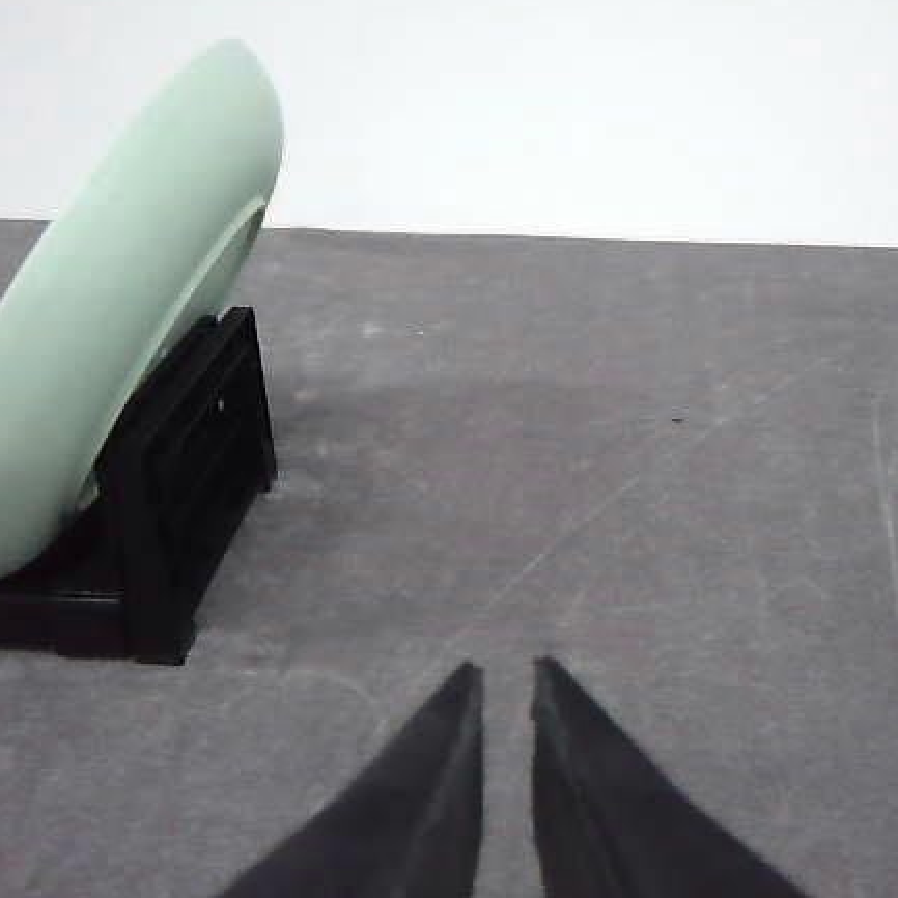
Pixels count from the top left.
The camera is 0.21 meters above the work surface.
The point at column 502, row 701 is 0.00 meters above the work surface.
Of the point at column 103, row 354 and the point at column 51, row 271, the point at column 51, row 271 is higher.
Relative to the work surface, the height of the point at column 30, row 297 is 0.13 meters.
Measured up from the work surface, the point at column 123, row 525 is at 0.05 meters.
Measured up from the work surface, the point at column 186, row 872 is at 0.00 meters.
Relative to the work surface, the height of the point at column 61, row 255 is 0.14 meters.
